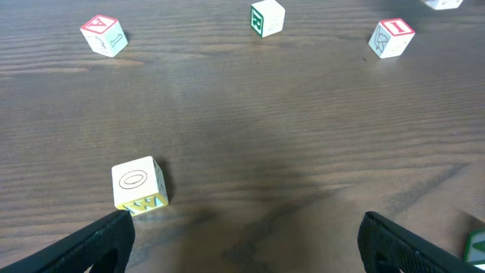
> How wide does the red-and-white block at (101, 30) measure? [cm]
4.1 cm
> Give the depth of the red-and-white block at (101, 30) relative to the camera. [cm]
26.1 cm
